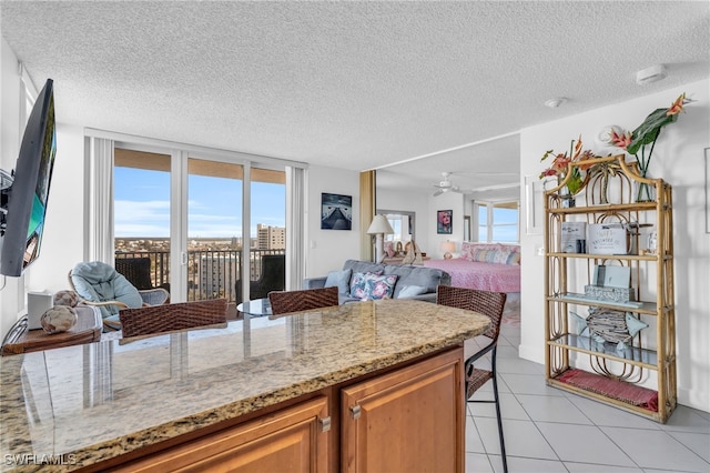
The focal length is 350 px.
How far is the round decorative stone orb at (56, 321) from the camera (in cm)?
167.3
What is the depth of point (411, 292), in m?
3.759
